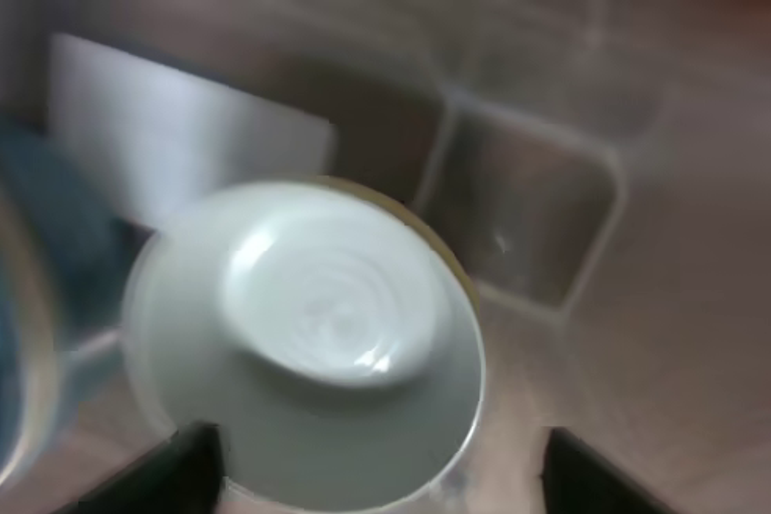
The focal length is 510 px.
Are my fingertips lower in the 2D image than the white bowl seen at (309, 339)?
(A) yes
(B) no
(A)
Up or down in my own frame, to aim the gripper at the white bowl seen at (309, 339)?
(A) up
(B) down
(B)
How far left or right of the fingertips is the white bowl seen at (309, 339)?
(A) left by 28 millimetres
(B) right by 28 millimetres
(A)
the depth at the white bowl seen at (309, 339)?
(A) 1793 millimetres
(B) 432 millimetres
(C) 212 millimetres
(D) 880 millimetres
(C)
